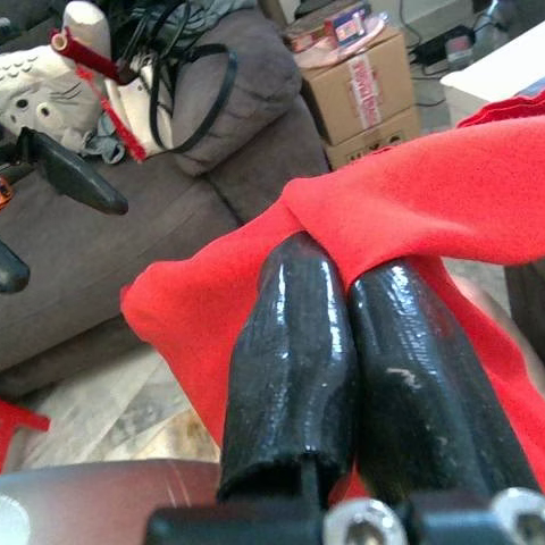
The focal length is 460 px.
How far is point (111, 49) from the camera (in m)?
0.955
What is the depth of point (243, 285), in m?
0.110
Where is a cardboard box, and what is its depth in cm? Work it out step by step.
Position in the image: (351, 95)
Opposite edges: (348, 59), (380, 121)
Size in pixels = √((380 - 348)² + (121 - 59)²) = 70 px
Actual size ≈ 16.3 cm
Distance from the camera = focal length · actual size / size in pixels = 460 · 16.3 / 70 = 107.1 cm
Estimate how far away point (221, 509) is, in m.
0.051
